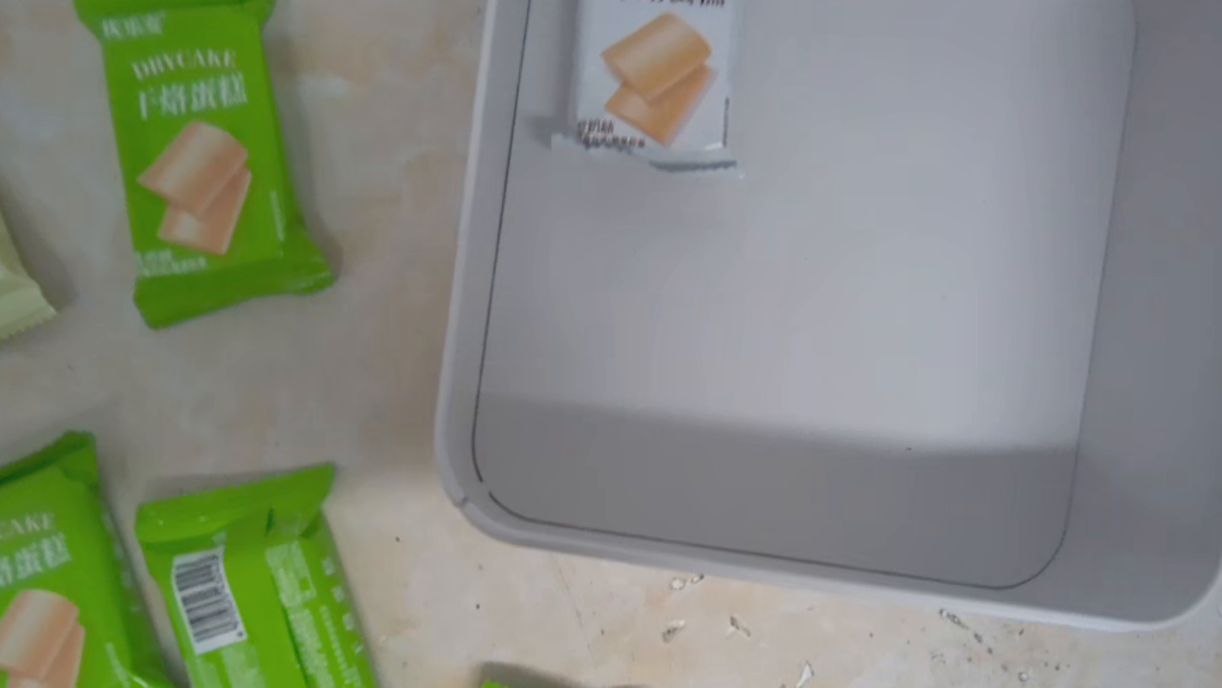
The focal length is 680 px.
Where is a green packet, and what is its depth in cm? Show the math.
Position in the image: (223, 244)
Edge pixels: (118, 152), (279, 119)
Apparent size = sqrt((279 - 118)**2 + (152 - 119)**2) = 164 px
Actual size ~ 4.3 cm
Distance = focal length * actual size / apparent size = 680 * 4.3 / 164 = 17.8 cm
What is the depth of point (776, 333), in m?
0.198
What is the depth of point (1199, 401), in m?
0.167
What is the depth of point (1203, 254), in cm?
17.2
